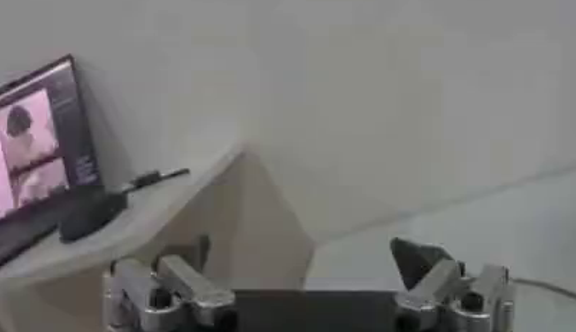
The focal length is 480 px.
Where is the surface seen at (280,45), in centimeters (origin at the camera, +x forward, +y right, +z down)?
(72.2, -1.1, -18.7)

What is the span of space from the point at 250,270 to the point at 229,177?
178 mm

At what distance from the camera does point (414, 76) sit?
2.254 feet

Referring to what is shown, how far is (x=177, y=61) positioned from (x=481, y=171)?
509 millimetres

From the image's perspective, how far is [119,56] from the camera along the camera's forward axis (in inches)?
31.36

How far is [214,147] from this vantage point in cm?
80.4

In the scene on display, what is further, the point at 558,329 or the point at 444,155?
the point at 444,155

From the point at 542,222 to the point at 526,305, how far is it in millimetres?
155

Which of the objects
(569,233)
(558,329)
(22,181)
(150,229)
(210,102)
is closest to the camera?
(558,329)

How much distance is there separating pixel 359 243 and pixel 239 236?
0.223m

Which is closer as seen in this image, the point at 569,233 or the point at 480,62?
the point at 569,233

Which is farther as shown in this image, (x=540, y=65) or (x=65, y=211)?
(x=540, y=65)

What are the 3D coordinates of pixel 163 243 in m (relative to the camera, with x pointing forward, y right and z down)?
(0.894, -0.233, 0.143)

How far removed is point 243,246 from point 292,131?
9.18 inches

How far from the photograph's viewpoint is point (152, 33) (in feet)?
2.522

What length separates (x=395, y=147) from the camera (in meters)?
0.728

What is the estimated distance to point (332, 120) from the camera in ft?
2.424

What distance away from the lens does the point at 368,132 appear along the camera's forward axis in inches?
28.77

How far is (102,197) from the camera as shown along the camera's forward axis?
1.979 ft

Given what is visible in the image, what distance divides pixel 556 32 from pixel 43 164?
2.743 feet

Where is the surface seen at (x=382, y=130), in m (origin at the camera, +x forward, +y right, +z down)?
(0.723, 0.144, -0.056)

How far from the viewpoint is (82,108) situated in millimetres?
809

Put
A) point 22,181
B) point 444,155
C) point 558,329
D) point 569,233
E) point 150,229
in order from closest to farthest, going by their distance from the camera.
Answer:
point 558,329 < point 150,229 < point 569,233 < point 444,155 < point 22,181
